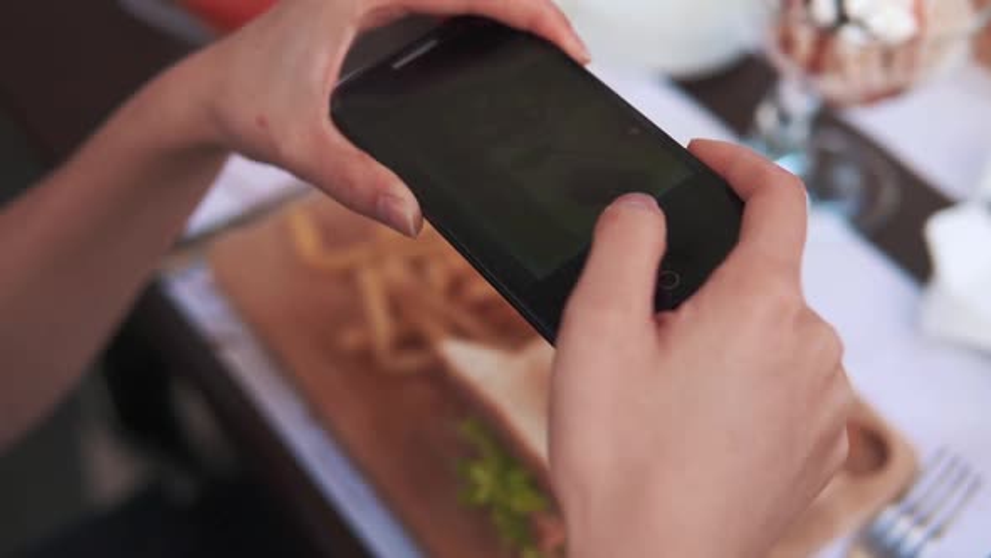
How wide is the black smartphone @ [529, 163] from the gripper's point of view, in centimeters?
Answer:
6.2 centimeters
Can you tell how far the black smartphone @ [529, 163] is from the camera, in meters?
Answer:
0.391 meters
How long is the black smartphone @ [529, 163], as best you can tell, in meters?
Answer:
0.112 meters
